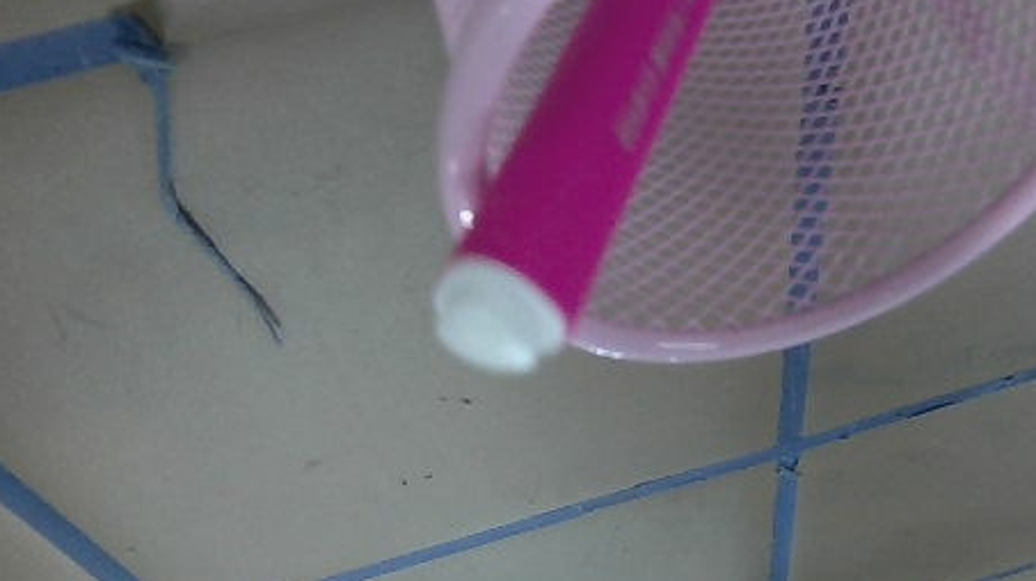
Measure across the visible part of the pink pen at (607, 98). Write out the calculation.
Actual span ≈ 1.4 cm
Endpoints: (555, 71), (660, 125)
Span in the image = sqrt((660 - 555)^2 + (125 - 71)^2) = 118 px
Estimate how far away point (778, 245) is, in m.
0.170
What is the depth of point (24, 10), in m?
0.193
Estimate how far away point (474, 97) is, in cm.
10.9
